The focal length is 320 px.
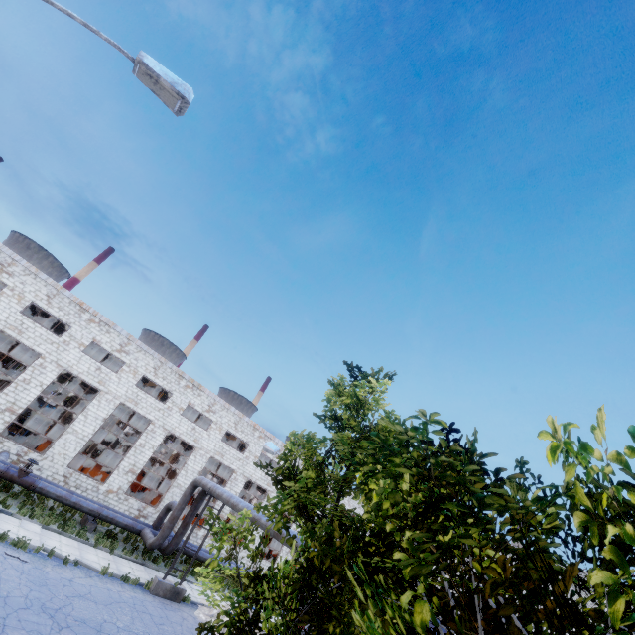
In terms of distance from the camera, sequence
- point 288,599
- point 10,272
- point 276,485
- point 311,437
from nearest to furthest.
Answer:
point 288,599 → point 276,485 → point 311,437 → point 10,272

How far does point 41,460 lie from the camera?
21.3 metres

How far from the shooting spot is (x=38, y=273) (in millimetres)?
22500

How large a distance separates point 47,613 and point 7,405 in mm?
15814

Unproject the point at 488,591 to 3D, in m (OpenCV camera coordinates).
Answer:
(1.56, 2.50, 2.89)

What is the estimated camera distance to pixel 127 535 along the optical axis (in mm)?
22016

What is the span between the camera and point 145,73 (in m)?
4.88

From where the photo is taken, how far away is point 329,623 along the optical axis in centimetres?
487

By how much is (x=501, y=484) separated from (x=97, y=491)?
28426 millimetres

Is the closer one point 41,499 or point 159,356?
point 41,499

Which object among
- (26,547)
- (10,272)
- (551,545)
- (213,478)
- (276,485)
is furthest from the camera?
(213,478)

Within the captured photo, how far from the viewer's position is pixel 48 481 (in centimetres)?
1898

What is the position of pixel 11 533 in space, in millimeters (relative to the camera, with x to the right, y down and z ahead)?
(-13557, 9558, 14062)

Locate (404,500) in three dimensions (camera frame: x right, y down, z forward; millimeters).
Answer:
(1000, 2108, 3656)

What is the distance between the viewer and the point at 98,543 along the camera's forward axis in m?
17.5

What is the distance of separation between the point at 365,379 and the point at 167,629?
14681 mm

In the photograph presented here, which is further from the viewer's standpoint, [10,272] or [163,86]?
[10,272]

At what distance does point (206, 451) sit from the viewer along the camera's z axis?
92.7ft

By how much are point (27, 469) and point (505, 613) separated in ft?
79.2

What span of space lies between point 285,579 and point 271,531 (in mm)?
9433

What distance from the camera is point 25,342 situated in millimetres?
21703

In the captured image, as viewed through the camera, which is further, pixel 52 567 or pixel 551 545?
pixel 52 567

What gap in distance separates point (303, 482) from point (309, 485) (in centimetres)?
19
